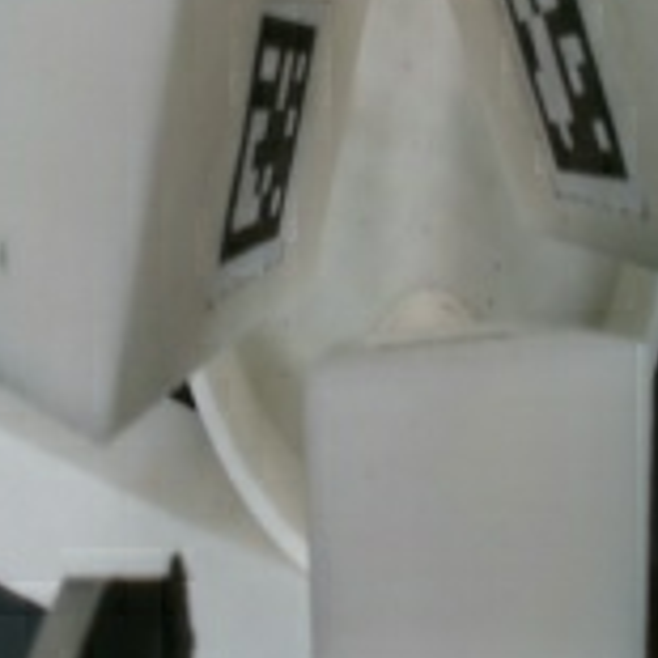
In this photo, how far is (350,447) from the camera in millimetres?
70

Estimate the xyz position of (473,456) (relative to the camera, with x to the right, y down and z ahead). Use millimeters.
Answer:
(15, 7, 69)

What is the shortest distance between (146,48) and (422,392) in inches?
1.34

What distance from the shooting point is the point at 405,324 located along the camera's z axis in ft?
0.485

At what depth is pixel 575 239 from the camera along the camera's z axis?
106mm

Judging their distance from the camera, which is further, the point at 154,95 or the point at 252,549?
the point at 252,549

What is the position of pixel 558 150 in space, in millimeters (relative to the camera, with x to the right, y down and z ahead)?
(36, -16, 102)

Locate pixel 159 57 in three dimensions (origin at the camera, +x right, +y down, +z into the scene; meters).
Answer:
(-0.017, -0.016, 0.068)

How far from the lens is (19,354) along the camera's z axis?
2.92 inches

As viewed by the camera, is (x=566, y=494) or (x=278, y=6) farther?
(x=278, y=6)

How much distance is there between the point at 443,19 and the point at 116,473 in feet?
0.294

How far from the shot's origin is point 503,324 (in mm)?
152

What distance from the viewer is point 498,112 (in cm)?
11.9

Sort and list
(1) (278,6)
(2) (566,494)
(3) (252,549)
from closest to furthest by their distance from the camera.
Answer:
(2) (566,494) → (1) (278,6) → (3) (252,549)

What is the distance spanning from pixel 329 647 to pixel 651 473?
120 mm

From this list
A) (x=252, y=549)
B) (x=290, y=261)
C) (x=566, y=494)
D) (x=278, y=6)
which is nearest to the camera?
(x=566, y=494)

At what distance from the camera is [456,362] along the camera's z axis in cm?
6.8

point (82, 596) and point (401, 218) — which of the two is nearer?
point (82, 596)

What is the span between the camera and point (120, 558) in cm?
14.6

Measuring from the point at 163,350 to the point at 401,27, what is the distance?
8.3 cm

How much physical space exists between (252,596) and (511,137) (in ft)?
0.248

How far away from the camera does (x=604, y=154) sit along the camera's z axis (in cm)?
8.8

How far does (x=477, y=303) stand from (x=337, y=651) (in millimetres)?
89
